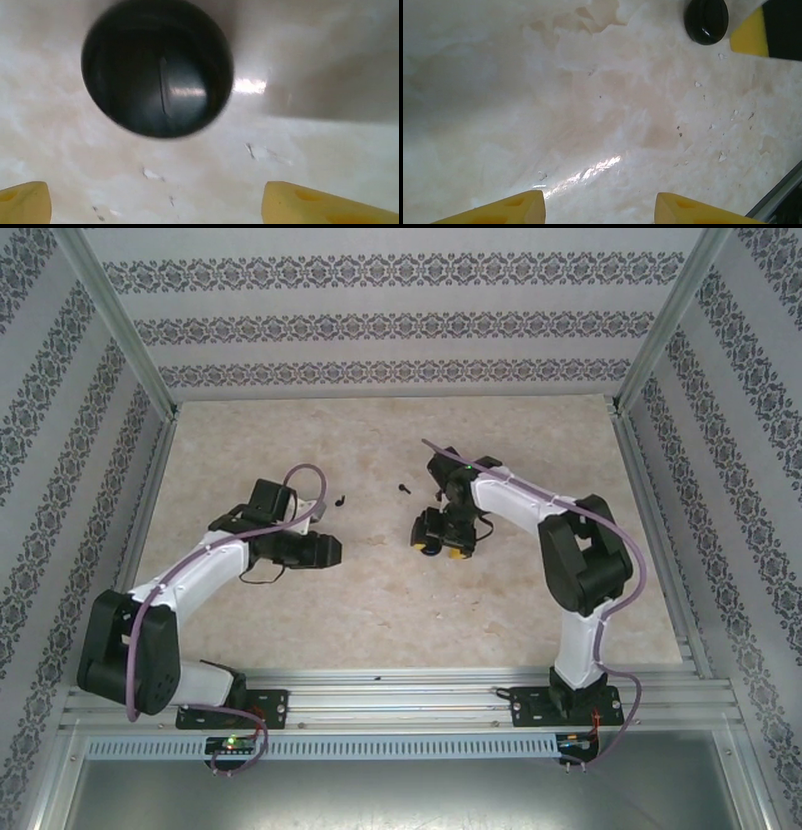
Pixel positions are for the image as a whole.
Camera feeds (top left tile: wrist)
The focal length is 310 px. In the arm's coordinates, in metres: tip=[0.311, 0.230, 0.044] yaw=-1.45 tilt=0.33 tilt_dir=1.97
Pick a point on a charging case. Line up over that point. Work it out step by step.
Charging case: pixel (156, 65)
Going straight down, the gripper lands at: (184, 125)
Offset right in the image ≈ -0.005 m
Offset up in the image ≈ 0.036 m
Image right, in the arm's axes = (cos(yaw), sin(yaw)) = (cos(-1.45), sin(-1.45)) = (0.121, -0.993)
Image up, in the arm's axes = (-sin(yaw), cos(yaw)) = (0.993, 0.121)
Move = offset right × image right + offset up × image up = -0.005 × (0.121, -0.993) + 0.036 × (0.993, 0.121) = (0.035, 0.009) m
Target = tip + move = (0.311, 0.230) + (0.035, 0.009) = (0.346, 0.239) m
Length of the move = √(0.035² + 0.009²) = 0.036 m
Already lined up (within 0.02 m)? 0.036 ≥ 0.02, so no
